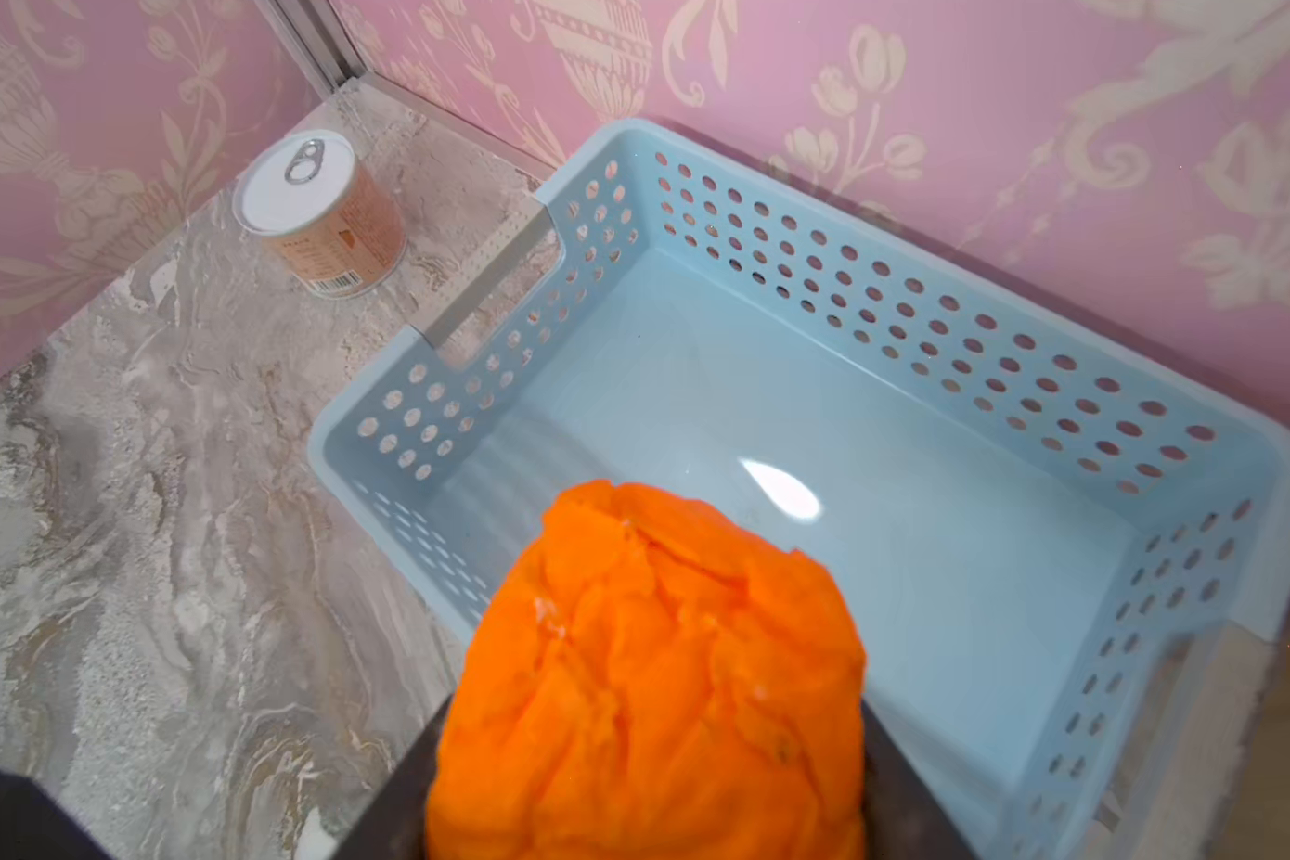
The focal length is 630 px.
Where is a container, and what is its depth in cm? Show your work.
Position in the image: (309, 201)
Edges: (275, 250), (372, 178)
Size in the image = √((372 - 275)² + (250 - 178)²) = 121 px
Actual size ≈ 6.8 cm
Depth = focal length · actual size / size in the image = 630 · 6.8 / 121 = 35.4 cm
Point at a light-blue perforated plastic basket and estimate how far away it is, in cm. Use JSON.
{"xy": [1051, 514], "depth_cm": 27.8}
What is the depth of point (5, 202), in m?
0.449
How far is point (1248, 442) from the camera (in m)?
0.209
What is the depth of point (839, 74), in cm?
26.0
